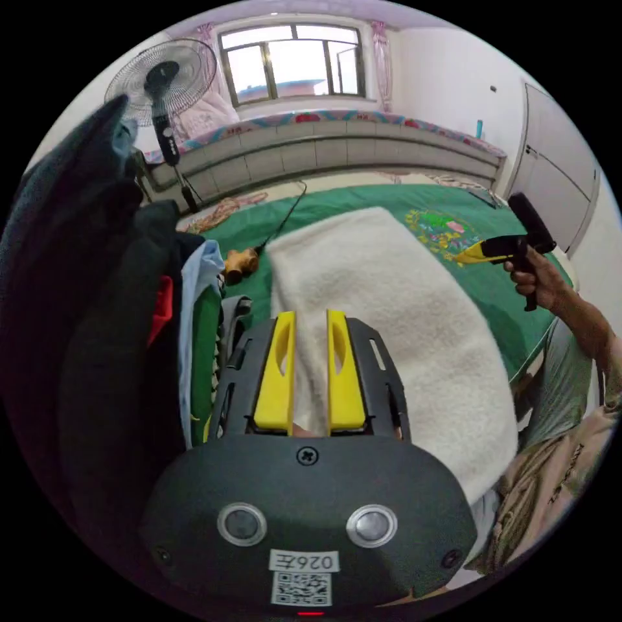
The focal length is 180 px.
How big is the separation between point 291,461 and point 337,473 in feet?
0.046

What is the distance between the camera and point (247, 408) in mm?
66

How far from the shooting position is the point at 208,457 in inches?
1.66

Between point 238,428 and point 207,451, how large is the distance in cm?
1.6

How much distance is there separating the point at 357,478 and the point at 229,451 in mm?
40

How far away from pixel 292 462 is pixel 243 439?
18mm

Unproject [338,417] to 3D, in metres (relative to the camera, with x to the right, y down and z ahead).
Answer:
(0.010, 0.039, 0.064)

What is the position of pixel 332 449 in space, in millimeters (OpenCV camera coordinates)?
(6, 41, 48)

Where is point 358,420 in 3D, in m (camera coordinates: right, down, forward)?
(0.018, 0.040, 0.063)

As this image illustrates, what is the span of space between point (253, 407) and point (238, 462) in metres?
0.026

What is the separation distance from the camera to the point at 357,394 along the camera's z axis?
0.236 ft

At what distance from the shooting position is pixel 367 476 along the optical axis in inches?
1.56

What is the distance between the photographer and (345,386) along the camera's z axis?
0.246 ft

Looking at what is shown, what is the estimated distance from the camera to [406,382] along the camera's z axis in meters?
0.174

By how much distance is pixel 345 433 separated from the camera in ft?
0.205

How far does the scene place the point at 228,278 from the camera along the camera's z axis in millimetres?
344

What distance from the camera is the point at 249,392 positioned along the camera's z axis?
2.81 inches

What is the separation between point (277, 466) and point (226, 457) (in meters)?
0.017
